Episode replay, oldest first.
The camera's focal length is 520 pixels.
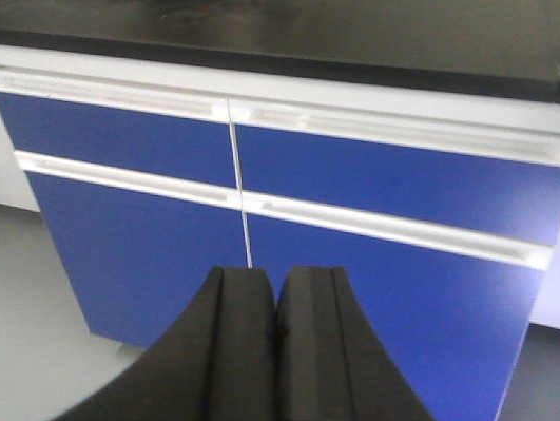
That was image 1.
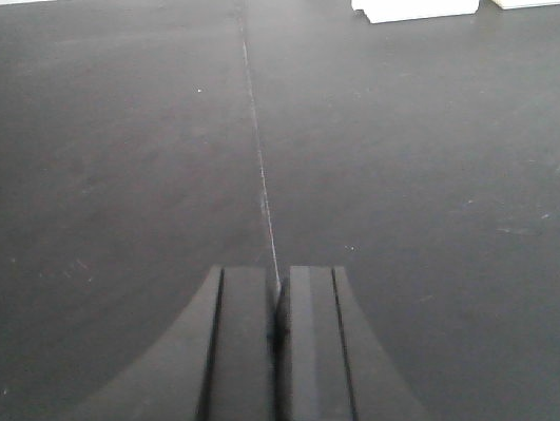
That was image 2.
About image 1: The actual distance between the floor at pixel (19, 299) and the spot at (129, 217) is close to 76.9 centimeters.
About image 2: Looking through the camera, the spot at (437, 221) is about 33.1 centimeters away.
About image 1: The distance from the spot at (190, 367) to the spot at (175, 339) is 0.9 centimeters.
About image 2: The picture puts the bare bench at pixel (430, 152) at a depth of 39.0 centimeters.
